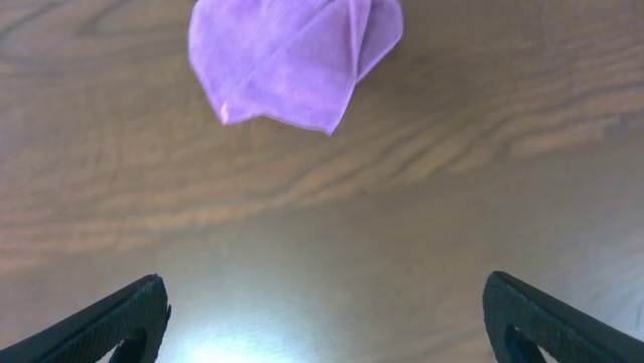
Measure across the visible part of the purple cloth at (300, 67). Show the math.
Real size ≈ 18.6 cm
Edge pixels: (193, 67), (372, 67)
Apparent size = 372 - 193 = 179 px
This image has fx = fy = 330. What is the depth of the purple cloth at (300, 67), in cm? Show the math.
Distance = focal length · real size / apparent size = 330 · 18.6 / 179 = 34.3 cm
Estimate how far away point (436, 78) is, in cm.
33.9
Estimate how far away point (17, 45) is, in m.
0.361
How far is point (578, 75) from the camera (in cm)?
33.4
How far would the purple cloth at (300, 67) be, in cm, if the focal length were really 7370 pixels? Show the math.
Distance = focal length · real size / apparent size = 7370 · 18.6 / 179 = 765.8 cm
